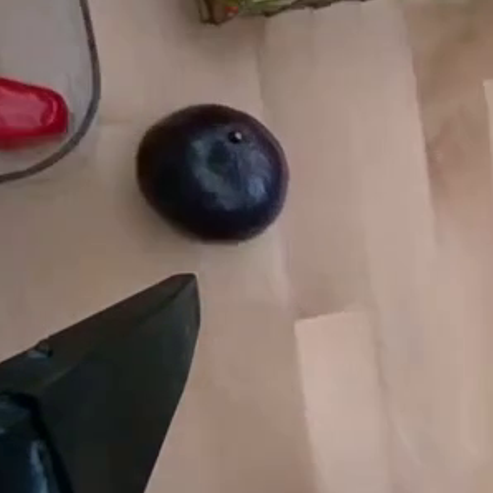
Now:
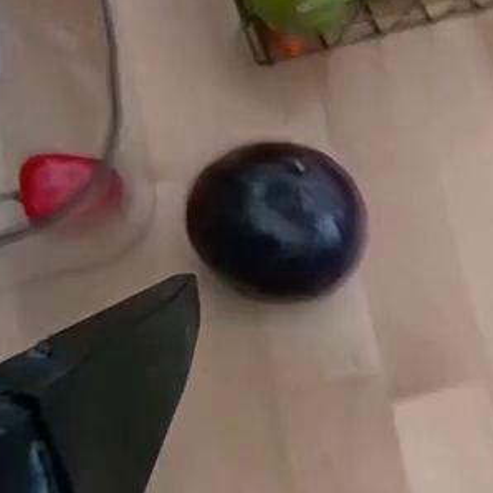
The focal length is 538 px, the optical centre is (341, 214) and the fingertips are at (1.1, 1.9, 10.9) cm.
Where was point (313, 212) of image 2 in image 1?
[247, 176]
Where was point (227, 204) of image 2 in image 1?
[174, 159]
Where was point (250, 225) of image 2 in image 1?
[194, 182]
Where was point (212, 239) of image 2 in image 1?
[160, 189]
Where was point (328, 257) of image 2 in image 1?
[256, 212]
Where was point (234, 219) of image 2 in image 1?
[180, 173]
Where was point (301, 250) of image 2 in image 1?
[235, 207]
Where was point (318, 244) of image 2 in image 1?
[249, 203]
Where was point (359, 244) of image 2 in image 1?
[281, 201]
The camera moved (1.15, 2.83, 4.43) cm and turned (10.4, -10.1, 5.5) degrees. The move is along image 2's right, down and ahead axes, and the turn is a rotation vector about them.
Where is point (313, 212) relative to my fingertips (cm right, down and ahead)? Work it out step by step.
Match in image 1: (247, 176)
Lens distortion: small
Corrected for the turn = (247, 176) rotated by (-10.4, 10.1, -5.5) degrees = (344, 278)
Shift in y = 278 - 212 = 66 px
Pixels from centre = 278 - 214 = 64 px
Depth = (focal length * move down - pixels from centre * move ahead) / shift = (538 * 2.83 - 64 * 4.43) / 66 = (1522.54 - 283.52) / 66 = 1239.02 / 66 = 18.8 cm
Right of the camera = (x - centre x) * depth / focal length = (313 - 341) * 18.8 / 538 = -1.0 cm
Down from the camera = (y - centre y) * depth / focal length = (212 - 214) * 18.8 / 538 = -0.1 cm
From the fingertips = (right, down, depth) - fingertips = (-1.0, -0.1, 18.8) - (1.1, 1.9, 10.9) = (-2.1, -2.0, 7.9) cm
Between the fingers? no
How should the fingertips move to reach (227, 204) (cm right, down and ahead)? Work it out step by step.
Match in image 1: (174, 159)
Lens distortion: small
Corrected for the turn = (174, 159) rotated by (-10.4, 10.1, -5.5) degrees = (274, 268)
Shift in y = 268 - 204 = 64 px
Pixels from centre = 268 - 214 = 54 px
Depth = (focal length * move down - pixels from centre * move ahead) / shift = (538 * 2.83 - 54 * 4.43) / 64 = (1522.54 - 239.22) / 64 = 1283.32 / 64 = 20.1 cm
Right of the camera = (x - centre x) * depth / focal length = (227 - 341) * 20.1 / 538 = -4.3 cm
Down from the camera = (y - centre y) * depth / focal length = (204 - 214) * 20.1 / 538 = -0.4 cm
From the fingertips = (right, down, depth) - fingertips = (-4.3, -0.4, 20.1) - (1.1, 1.9, 10.9) = (-5.4, -2.3, 9.2) cm
Between the fingers? no
